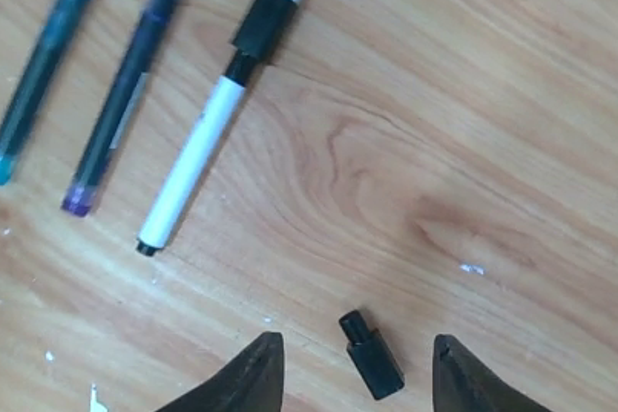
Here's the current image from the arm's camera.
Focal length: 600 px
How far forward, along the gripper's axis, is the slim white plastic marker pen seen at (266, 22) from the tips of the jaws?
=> 11.1 cm.
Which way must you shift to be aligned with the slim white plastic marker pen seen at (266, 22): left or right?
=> Left.
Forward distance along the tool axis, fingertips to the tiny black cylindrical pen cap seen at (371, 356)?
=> 3.8 cm.
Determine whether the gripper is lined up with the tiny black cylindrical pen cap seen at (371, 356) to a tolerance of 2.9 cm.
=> No.
